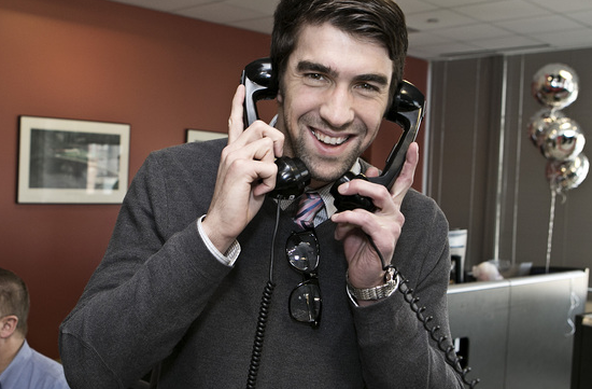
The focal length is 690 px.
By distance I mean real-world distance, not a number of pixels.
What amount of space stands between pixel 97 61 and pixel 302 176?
5.07 meters

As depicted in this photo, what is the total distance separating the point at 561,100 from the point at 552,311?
1.79m

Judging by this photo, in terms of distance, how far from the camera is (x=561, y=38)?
6460 mm

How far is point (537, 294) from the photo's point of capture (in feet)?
16.4

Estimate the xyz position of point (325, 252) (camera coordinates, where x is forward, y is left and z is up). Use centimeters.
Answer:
(112, -5, -9)

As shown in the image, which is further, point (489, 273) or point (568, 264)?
point (568, 264)

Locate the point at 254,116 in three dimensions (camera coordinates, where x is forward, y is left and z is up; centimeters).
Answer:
(114, 7, 13)

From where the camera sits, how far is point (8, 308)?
2499mm

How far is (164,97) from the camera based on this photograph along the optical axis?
6.12 meters

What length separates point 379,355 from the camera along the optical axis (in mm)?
995

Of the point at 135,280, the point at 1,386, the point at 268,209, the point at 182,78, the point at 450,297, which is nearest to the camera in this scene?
the point at 135,280

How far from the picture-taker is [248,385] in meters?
1.00

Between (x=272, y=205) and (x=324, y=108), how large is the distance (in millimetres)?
193

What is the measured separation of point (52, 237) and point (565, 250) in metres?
4.86

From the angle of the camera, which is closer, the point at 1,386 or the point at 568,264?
the point at 1,386

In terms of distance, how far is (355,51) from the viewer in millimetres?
1055

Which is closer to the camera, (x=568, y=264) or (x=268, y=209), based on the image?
(x=268, y=209)

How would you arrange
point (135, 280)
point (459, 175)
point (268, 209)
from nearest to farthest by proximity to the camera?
1. point (135, 280)
2. point (268, 209)
3. point (459, 175)

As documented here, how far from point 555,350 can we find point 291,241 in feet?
15.8

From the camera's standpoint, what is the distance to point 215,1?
221 inches

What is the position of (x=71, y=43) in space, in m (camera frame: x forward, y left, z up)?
(5.57, 1.75, 1.18)

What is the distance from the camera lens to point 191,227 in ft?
3.09

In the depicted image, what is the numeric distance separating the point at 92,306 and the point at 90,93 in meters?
4.99
